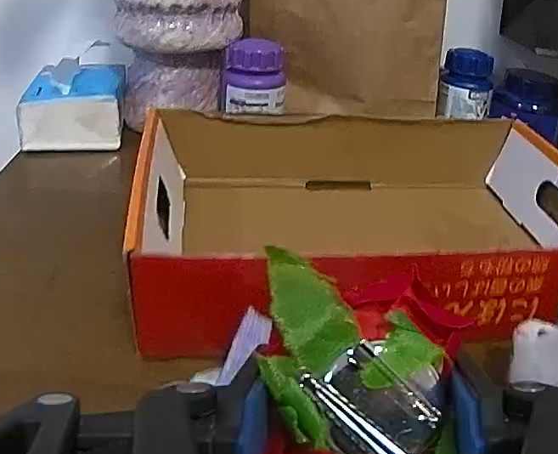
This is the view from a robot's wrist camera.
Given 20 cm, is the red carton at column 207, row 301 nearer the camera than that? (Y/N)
N
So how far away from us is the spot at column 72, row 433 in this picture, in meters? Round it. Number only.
0.09
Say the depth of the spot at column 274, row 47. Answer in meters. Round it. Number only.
0.61
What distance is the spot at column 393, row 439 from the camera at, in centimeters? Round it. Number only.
12
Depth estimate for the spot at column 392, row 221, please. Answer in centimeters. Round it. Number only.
52
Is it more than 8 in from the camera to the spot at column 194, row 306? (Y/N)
Y
